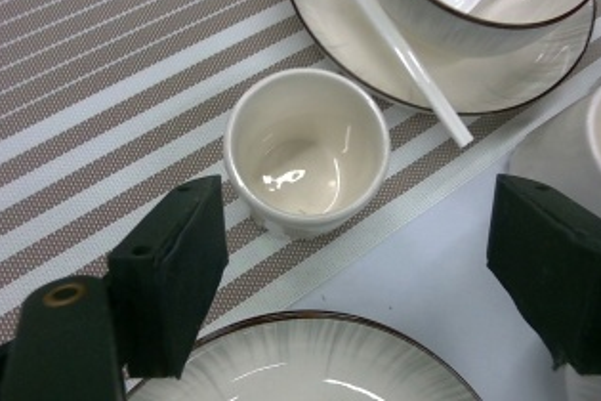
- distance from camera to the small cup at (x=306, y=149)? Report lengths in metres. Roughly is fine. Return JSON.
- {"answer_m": 0.23}
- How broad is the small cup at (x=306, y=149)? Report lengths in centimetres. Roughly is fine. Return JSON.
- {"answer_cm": 6}
